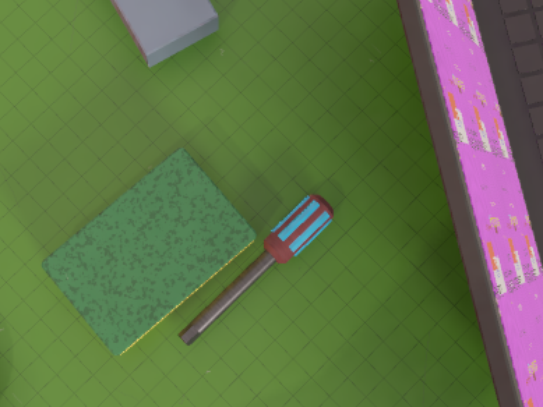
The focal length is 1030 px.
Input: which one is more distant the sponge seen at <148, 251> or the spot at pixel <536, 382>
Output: That would be the sponge seen at <148, 251>.
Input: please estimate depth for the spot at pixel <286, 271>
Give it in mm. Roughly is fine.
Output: Estimated at 614 mm.
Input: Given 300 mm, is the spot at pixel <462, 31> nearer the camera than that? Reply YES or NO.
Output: NO
